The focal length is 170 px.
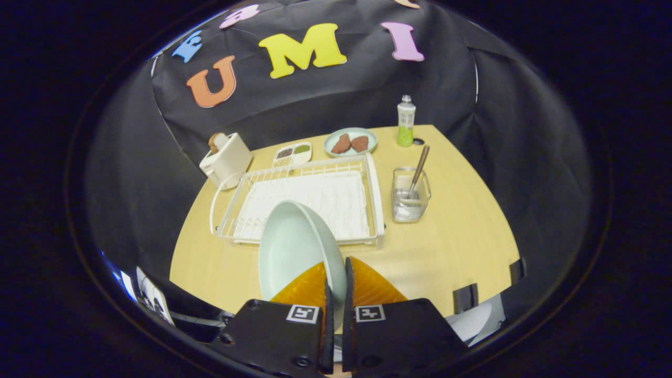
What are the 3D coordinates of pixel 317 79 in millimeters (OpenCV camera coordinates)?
(-100, -559, 555)

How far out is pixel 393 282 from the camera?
259 mm

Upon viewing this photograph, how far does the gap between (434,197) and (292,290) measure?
0.41 meters

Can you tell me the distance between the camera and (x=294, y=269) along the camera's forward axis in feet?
0.65

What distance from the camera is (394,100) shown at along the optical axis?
635 mm

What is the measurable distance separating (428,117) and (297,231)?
860 millimetres

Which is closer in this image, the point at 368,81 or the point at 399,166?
the point at 399,166

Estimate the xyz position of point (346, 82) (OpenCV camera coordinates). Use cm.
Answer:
(2.4, -54.6, 57.3)

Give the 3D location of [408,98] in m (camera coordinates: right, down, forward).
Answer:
(0.213, -0.343, 0.420)

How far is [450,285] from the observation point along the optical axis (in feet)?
0.72

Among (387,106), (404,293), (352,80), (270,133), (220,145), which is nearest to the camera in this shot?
(404,293)

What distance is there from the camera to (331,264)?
112mm

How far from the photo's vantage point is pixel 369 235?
328 mm

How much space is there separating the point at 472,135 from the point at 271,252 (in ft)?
3.64

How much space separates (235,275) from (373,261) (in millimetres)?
331

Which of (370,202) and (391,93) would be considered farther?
(391,93)

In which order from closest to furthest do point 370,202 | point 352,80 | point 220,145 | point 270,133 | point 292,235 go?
point 292,235, point 370,202, point 220,145, point 352,80, point 270,133

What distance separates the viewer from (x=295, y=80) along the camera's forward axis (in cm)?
54.8

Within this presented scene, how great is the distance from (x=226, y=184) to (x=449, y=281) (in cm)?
72.2

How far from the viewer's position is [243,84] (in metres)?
0.51

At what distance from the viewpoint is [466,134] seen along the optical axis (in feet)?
2.40

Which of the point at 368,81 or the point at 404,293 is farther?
the point at 368,81

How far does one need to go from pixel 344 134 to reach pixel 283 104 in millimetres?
337
